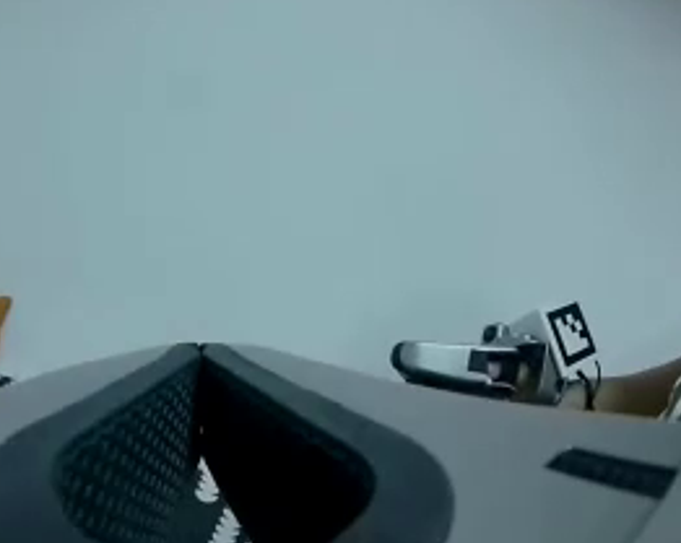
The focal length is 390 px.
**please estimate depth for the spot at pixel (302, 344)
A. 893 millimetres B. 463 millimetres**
A

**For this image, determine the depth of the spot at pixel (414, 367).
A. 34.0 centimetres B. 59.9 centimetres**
A

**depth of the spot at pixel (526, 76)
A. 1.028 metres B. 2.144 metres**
A

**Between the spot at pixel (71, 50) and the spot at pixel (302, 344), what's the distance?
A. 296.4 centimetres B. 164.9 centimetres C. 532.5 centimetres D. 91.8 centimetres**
D

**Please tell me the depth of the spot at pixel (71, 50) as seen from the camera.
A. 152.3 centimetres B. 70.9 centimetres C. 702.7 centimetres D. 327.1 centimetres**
B

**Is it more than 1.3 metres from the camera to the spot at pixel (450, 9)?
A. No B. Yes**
A

